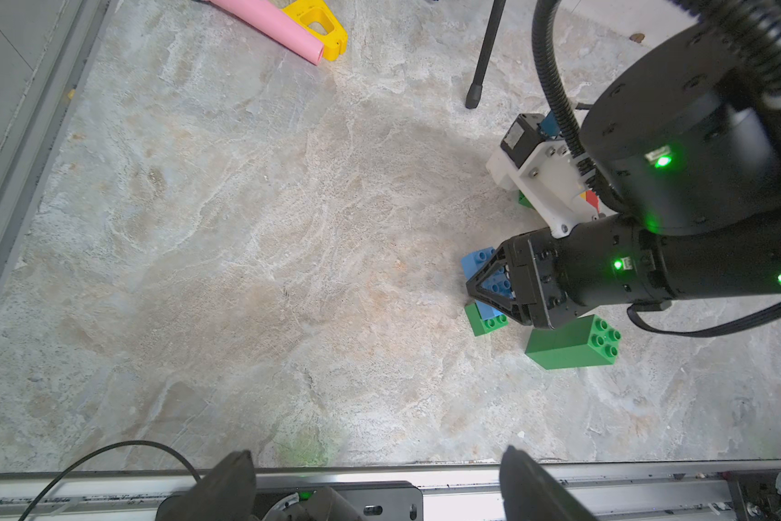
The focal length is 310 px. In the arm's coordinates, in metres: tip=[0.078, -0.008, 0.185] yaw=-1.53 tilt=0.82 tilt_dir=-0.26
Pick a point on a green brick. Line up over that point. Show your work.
Green brick: pixel (570, 341)
Going straight down, the gripper lands at: (315, 417)
Error right in the picture ~ 0.227 m
Error up in the picture ~ 0.059 m
Picture right, in the arm's axes = (cos(yaw), sin(yaw)) = (cos(-1.53), sin(-1.53)) = (0.041, -0.999)
Picture up, in the arm's axes = (-sin(yaw), cos(yaw)) = (0.999, 0.041)
Move = error right * picture right + error up * picture up = 0.227 * (0.041, -0.999) + 0.059 * (0.999, 0.041) = (0.068, -0.224) m
Target = tip + move = (0.078, -0.008) + (0.068, -0.224) = (0.146, -0.232) m
Length of the move = sqrt(0.068**2 + (-0.224)**2) = 0.234 m
Lined up to begin with (within 0.02 m)? 0.234 >= 0.02, so no
